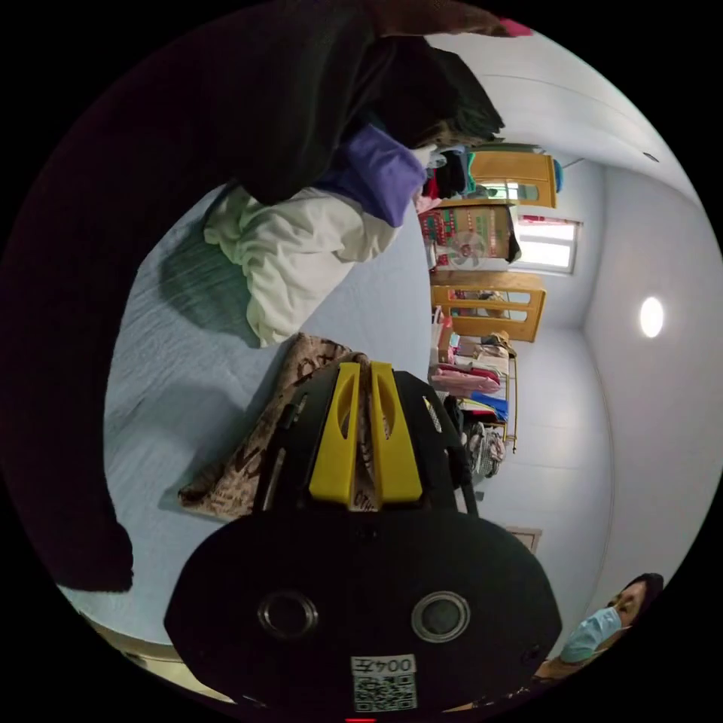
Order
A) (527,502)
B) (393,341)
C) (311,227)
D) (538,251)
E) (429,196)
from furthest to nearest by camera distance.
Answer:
(538,251) → (527,502) → (429,196) → (393,341) → (311,227)

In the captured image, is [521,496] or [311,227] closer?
[311,227]

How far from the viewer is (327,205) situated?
0.201m

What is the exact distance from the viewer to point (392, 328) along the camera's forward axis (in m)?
0.619

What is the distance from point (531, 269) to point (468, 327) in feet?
5.364

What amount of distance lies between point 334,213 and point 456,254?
8.526 ft

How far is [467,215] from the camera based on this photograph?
2.137 m

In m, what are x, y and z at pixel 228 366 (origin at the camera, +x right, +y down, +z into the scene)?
(-0.157, -0.003, 0.218)

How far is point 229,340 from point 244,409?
8.8 centimetres

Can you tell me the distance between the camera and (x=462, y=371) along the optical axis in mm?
2626

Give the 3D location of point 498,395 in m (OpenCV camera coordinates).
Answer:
(1.816, 0.360, 2.521)

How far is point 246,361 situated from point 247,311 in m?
0.061

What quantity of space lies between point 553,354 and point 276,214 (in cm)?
419.5

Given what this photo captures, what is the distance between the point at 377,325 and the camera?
0.537m

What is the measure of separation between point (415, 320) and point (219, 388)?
743mm

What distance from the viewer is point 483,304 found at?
3.170 metres

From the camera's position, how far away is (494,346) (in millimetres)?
2783

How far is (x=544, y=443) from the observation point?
2.090m

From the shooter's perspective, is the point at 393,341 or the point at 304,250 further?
the point at 393,341

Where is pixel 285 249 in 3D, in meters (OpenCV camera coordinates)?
(-0.074, -0.113, 0.175)

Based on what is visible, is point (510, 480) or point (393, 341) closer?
point (393, 341)

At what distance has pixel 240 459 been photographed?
0.681 ft

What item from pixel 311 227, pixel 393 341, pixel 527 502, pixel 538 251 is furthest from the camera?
pixel 538 251
